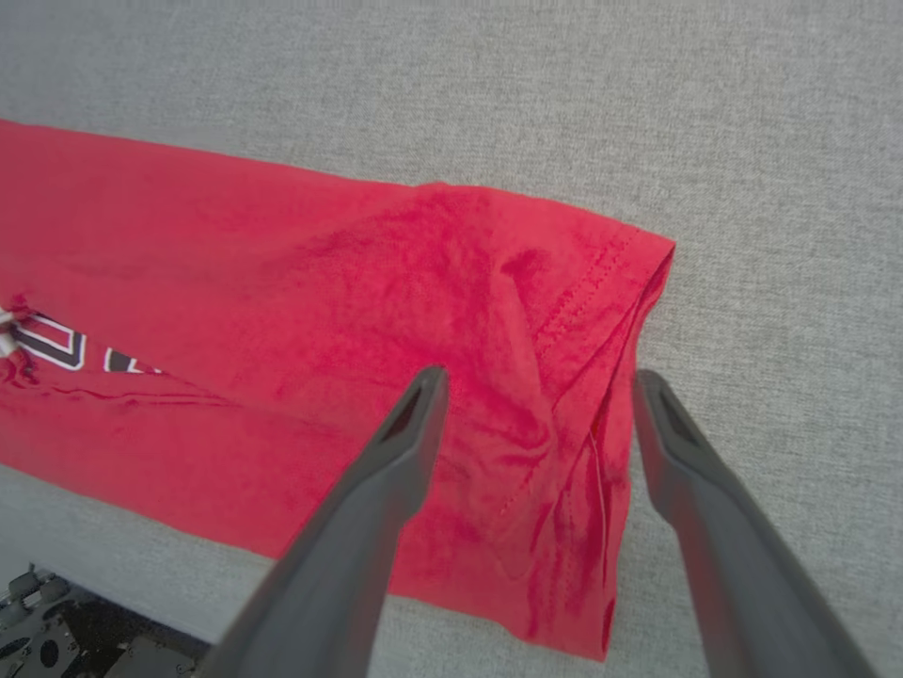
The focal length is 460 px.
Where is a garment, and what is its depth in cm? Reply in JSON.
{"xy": [295, 283], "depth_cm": 17.7}
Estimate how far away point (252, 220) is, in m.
0.186
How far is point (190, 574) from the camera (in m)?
0.189
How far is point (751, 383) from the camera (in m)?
0.149
